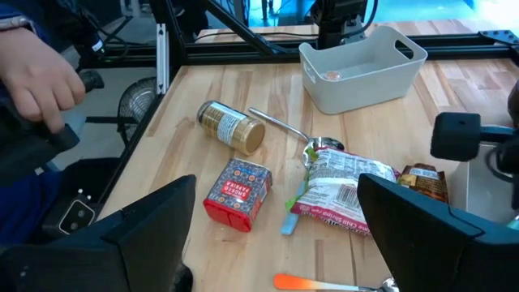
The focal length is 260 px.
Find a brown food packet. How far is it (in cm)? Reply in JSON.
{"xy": [420, 178], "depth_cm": 34.2}
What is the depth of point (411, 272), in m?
0.080
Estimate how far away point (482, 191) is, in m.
0.351
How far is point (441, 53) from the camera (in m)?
0.550
